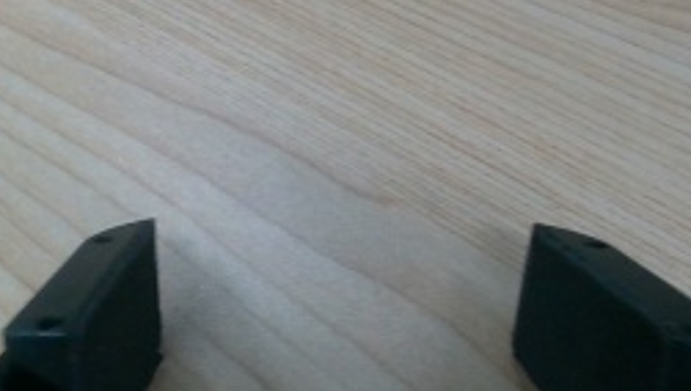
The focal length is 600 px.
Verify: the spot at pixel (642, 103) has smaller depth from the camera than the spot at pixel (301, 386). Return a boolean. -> False
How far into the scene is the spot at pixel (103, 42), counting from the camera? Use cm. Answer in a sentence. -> The distance between the lens and the spot at pixel (103, 42) is 13.6 centimetres.
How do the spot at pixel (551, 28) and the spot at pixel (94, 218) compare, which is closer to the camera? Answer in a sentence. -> Between the spot at pixel (551, 28) and the spot at pixel (94, 218), the one closer to the camera is the spot at pixel (94, 218).
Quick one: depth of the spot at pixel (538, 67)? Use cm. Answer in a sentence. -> Relative to the camera, the spot at pixel (538, 67) sits at a depth of 14.4 centimetres.
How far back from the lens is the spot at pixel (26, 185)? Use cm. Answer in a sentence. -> The spot at pixel (26, 185) appears at a camera distance of 11.5 centimetres.
